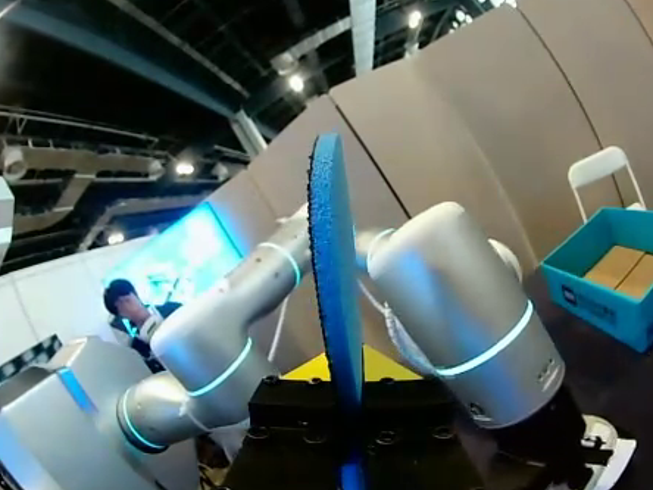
Q1. Depth check: which is nearer the camera, the surface at (414, 112) or the surface at (362, 36)?
A1. The surface at (414, 112), I think.

Q2. How far is the surface at (540, 33) from where the picture was taken in m?
A2. It's 1.25 m away.

Q3. Range to the surface at (293, 147) in m?
A3. Close to 1.82 m.

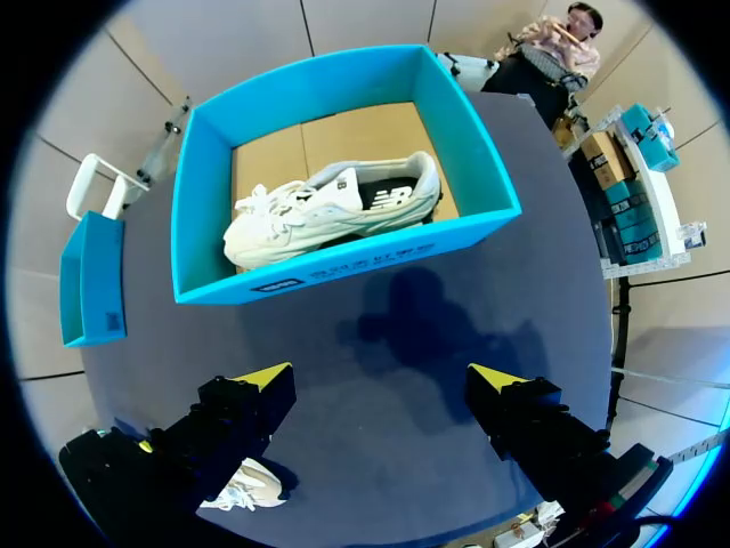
Q4. Depth check: which is nearer the camera, the surface at (388, 217) or the surface at (277, 446)?
A4. The surface at (388, 217), I think.

Q5. How far is the surface at (415, 133) from where the picture was taken in m?
A5. It's 0.35 m away.

Q6. Range to the surface at (353, 465) in m?
A6. Close to 0.31 m.

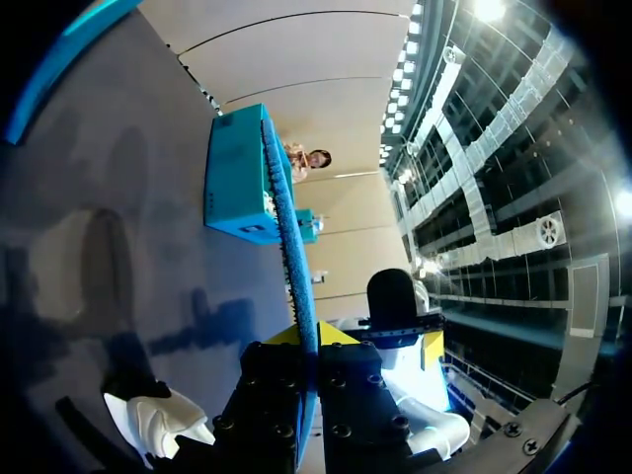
Q7. Depth check: which is nearer the camera, the surface at (261, 146) or the surface at (418, 307)?
A7. The surface at (418, 307), I think.

Q8. How far is the surface at (342, 84) from where the picture was taken in m?
A8. It's 1.56 m away.

Q9. Range to the surface at (476, 267) in m?
A9. Close to 4.37 m.

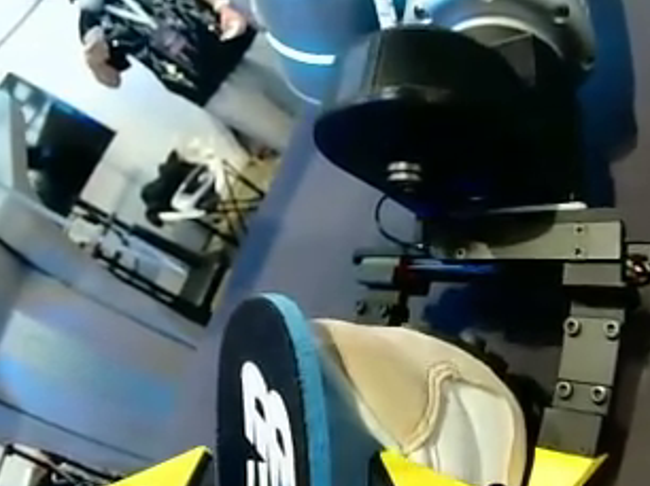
Q10. Depth check: which is nearer the camera, the surface at (396, 302) or the surface at (79, 287)?
A10. The surface at (396, 302), I think.

Q11. How far is the surface at (315, 35) from where the picture was taken in m?
A11. It's 0.27 m away.

Q12. Range to the surface at (141, 45) in m?
A12. Close to 1.42 m.

